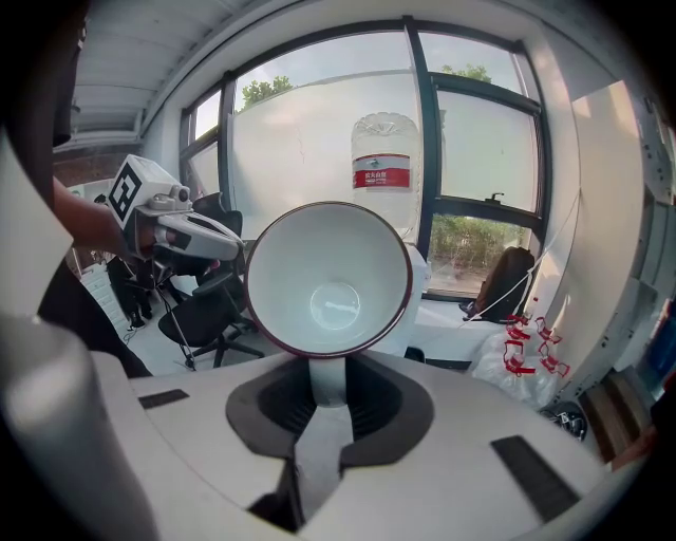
Answer this for the image: the cup at (330, 280) closer to the camera than the spot at pixel (211, 203)? Answer: Yes.
Find the distance between the spot at pixel (311, 141) and the camera. (Unit: mm) Answer: 997
I want to know how far the spot at pixel (439, 305) is from the camera. (Unit: mm) Answer: 1001
Would you say the spot at pixel (410, 137) sits under 200 millimetres away from the camera? Answer: No.
Depth of the spot at pixel (455, 360) from the viewer, in mm? Answer: 871
Which object lies further away from the lens, the spot at pixel (295, 166) or the spot at pixel (426, 140)? Answer: spot at pixel (295, 166)
